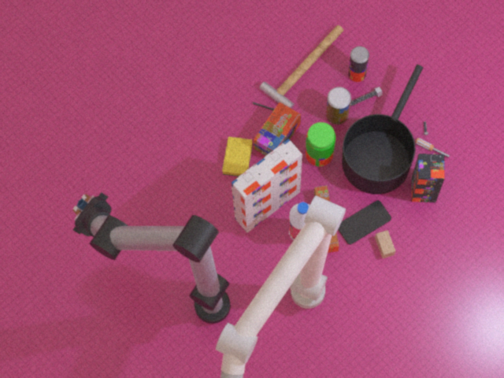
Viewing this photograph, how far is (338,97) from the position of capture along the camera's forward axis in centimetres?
331.8

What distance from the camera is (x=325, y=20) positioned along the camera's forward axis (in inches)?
139.33

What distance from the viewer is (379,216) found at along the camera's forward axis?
3.314 meters

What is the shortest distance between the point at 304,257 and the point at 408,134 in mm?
654

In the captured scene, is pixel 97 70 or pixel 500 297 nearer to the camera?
pixel 500 297

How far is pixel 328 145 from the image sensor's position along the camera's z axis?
10.657 feet

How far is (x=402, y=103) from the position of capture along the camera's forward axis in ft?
10.847

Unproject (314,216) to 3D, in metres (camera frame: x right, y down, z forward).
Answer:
(0.148, 0.066, 2.816)

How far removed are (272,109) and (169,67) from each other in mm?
332

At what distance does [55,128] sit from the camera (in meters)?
3.435

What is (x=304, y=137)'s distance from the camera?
341.0 centimetres

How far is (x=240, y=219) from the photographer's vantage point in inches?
128.71

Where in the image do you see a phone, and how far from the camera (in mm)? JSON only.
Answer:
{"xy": [364, 222], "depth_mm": 3308}

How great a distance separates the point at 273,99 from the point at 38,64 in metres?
0.704

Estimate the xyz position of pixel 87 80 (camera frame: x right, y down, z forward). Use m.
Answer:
(-0.481, -0.317, 3.486)

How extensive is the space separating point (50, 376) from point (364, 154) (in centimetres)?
106.7

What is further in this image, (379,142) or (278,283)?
(379,142)

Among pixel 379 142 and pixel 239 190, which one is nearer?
pixel 239 190
